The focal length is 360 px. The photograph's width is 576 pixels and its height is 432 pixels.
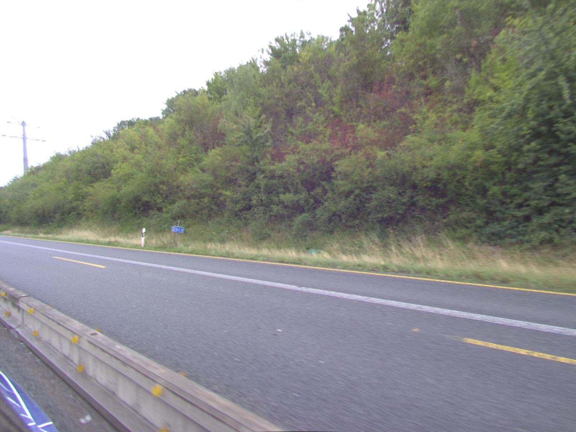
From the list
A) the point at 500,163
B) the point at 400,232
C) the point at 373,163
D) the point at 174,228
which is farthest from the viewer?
the point at 174,228

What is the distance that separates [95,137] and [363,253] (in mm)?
49985

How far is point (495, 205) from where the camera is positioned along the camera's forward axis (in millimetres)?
10635

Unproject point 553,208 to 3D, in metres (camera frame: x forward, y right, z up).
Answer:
(9.71, 7.38, 0.21)

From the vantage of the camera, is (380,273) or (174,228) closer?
(380,273)

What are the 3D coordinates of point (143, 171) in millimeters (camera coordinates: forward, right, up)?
(30676, -12179, 3598)

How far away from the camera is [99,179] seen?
3774 centimetres

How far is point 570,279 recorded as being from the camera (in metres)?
7.07

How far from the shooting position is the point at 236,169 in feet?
67.3

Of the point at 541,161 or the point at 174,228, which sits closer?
the point at 541,161

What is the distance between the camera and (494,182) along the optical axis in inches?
419

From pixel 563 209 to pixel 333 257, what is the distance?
22.1 feet

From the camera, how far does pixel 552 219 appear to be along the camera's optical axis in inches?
372

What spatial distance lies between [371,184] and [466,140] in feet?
12.1

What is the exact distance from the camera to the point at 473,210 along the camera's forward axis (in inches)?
441

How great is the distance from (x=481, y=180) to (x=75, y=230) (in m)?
35.4

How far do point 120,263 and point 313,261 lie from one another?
7.14 m

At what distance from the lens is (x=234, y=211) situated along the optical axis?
19.6 m

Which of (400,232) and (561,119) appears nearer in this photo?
(561,119)

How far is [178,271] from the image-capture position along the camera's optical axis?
35.5 feet

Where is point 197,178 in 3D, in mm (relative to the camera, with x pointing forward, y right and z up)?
(21604, -5366, 2191)

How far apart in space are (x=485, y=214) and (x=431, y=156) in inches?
102

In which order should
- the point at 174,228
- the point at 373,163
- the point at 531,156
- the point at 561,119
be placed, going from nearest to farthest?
1. the point at 561,119
2. the point at 531,156
3. the point at 373,163
4. the point at 174,228
